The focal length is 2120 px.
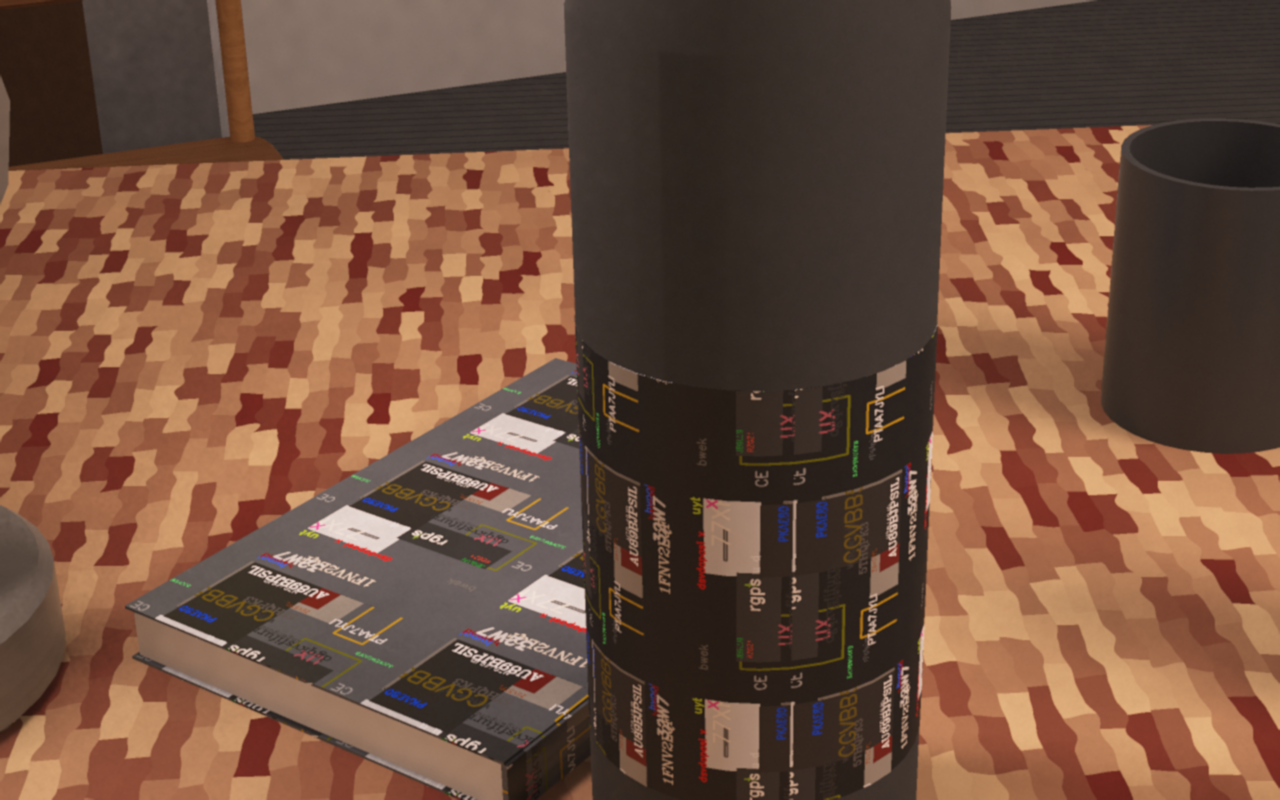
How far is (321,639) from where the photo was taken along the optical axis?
2.105 feet

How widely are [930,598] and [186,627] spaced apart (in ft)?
0.781

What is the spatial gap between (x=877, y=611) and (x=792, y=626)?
2.3cm

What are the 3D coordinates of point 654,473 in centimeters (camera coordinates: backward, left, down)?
(-49.5, -0.3, 1.7)

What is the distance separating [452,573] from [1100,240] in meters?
0.426

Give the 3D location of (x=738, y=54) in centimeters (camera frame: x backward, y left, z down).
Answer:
(-44.4, -2.1, -7.2)

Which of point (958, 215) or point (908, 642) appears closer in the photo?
point (908, 642)

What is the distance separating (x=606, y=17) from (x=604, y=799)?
0.212 m

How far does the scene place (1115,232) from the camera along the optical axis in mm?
791

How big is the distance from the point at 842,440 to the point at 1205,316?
12.54 inches

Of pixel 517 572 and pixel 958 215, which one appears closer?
pixel 517 572

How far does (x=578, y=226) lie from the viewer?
49.3cm

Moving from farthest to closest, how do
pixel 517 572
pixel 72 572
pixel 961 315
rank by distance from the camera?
pixel 961 315 → pixel 72 572 → pixel 517 572

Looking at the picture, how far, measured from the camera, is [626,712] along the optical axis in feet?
1.747

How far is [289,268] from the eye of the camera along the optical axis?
0.967 m

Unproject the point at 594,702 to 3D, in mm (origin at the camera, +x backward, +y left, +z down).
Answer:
(-549, 12, 78)

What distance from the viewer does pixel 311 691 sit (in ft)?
2.051

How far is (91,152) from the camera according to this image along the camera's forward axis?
3.608 m

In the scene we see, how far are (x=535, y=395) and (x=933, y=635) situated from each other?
19.5cm

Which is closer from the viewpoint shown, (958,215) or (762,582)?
(762,582)

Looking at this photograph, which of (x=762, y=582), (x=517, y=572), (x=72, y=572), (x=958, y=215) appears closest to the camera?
(x=762, y=582)

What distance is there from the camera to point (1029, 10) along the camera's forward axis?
456.9cm

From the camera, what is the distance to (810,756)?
1.712 ft
